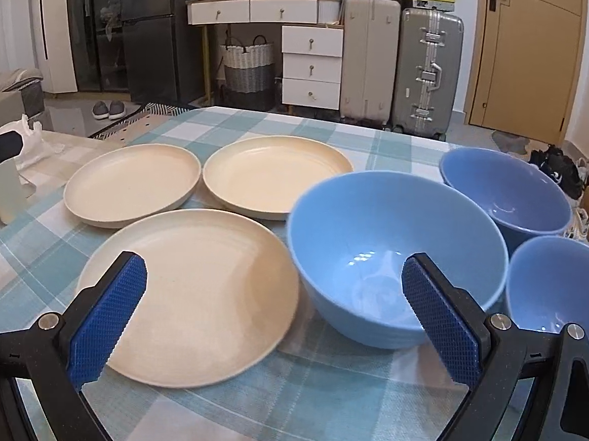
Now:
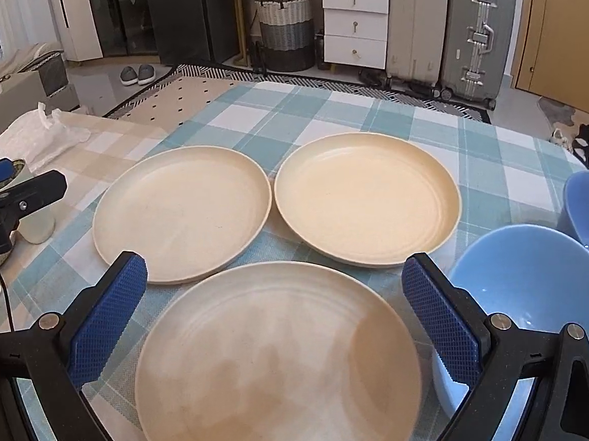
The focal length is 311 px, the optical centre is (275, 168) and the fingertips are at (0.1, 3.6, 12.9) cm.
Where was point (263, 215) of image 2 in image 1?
[191, 187]
